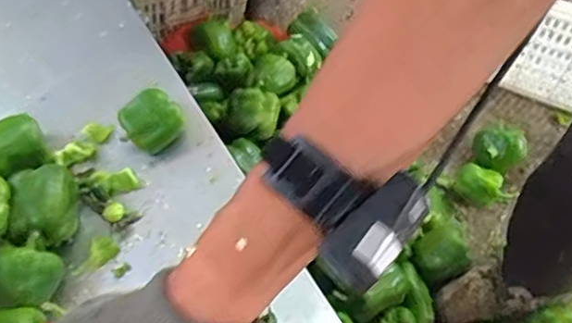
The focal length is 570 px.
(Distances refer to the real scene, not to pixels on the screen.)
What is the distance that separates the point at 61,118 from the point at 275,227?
67.8 centimetres

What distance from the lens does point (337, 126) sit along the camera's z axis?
13.04 inches

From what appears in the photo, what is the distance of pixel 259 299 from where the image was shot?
1.129ft

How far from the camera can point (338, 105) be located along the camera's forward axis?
0.332 m

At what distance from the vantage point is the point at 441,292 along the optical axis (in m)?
0.967

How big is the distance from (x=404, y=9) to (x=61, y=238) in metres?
0.565

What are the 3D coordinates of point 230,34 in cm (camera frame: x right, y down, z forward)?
(-12.0, -27.5, 124.8)

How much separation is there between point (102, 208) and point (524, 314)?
694 millimetres

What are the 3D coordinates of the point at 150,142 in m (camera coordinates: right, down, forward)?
(-0.183, -0.026, 0.775)

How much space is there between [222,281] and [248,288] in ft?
0.058

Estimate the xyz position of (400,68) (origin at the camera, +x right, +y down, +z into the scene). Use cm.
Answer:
(6.5, -5.3, 32.7)

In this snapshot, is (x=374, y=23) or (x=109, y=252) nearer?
(x=374, y=23)

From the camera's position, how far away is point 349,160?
13.12 inches

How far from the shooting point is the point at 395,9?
0.331 meters

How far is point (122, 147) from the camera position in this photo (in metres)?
0.798

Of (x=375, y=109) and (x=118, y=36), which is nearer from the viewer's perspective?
(x=375, y=109)

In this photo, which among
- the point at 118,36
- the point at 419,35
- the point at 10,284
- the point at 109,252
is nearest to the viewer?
the point at 419,35

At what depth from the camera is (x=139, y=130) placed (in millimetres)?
764

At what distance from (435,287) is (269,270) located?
70.2 centimetres

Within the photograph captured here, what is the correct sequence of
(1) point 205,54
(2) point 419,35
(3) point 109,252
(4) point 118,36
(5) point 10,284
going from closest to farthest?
(2) point 419,35
(5) point 10,284
(3) point 109,252
(4) point 118,36
(1) point 205,54

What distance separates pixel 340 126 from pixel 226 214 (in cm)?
8.4

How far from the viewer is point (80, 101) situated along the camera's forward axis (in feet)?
2.996
